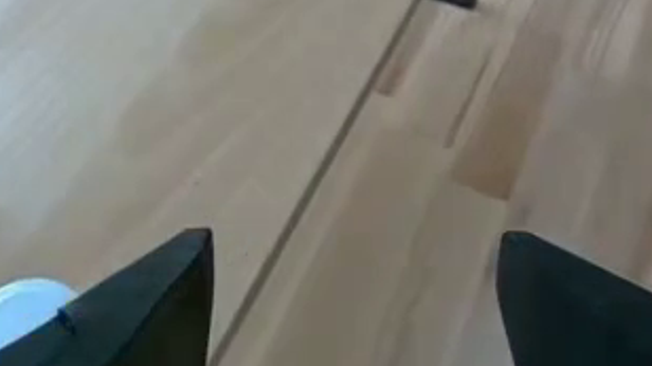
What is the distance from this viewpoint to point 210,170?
254 millimetres

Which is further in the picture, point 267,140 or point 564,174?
point 564,174

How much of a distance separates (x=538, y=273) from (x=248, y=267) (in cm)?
15.4

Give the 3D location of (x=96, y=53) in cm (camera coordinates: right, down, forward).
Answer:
(-9.7, -5.5, 28.4)

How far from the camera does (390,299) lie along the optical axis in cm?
38.4

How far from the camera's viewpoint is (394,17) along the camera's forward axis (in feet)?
0.959

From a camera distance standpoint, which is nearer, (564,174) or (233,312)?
(233,312)

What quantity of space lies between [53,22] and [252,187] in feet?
0.412

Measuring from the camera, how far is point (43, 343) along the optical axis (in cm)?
6.8

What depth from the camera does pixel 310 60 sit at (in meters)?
0.281

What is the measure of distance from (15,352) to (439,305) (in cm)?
33.2

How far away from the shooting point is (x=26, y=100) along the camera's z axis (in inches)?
10.70

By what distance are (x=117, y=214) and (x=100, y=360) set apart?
0.617 feet

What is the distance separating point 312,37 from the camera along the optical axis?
287 mm

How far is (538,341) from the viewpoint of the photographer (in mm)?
94

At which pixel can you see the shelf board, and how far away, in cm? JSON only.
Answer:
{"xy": [155, 77], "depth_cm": 27.7}

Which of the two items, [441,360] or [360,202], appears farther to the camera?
[360,202]

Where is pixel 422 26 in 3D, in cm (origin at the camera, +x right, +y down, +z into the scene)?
(6.8, -11.2, 48.7)
